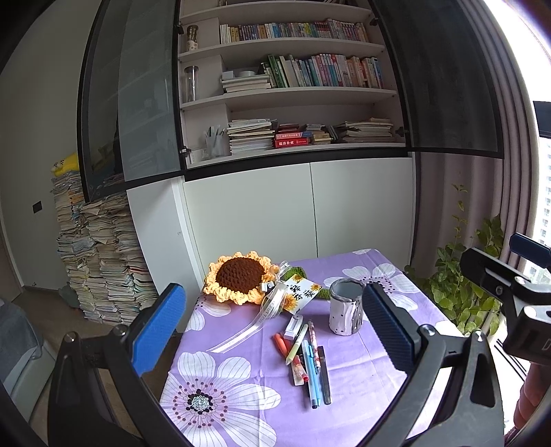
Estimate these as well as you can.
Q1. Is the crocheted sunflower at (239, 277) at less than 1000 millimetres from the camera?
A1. yes

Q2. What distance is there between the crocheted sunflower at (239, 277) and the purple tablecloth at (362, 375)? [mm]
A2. 362 millimetres

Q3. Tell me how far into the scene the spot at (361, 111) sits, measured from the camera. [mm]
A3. 1039 millimetres

